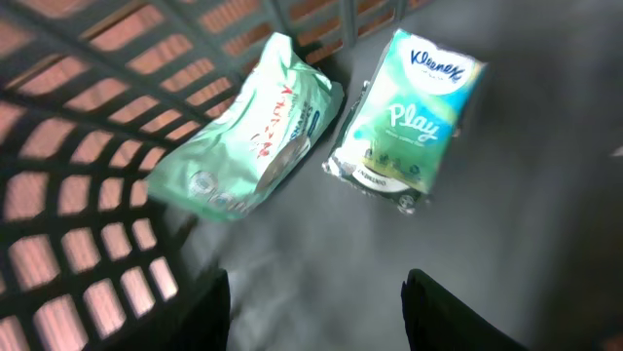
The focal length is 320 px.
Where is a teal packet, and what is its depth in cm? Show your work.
Location: (219, 175)
Opposite edges: (187, 209), (312, 68)
Size in pixels = sqrt((312 - 187)**2 + (209 - 68)**2) = 188 px
Physical size ~ 10.5 cm
Distance = focal length * physical size / size in pixels = 320 * 10.5 / 188 = 17.9 cm
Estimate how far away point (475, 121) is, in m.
0.212
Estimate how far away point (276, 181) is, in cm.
20.0
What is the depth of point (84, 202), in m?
0.170
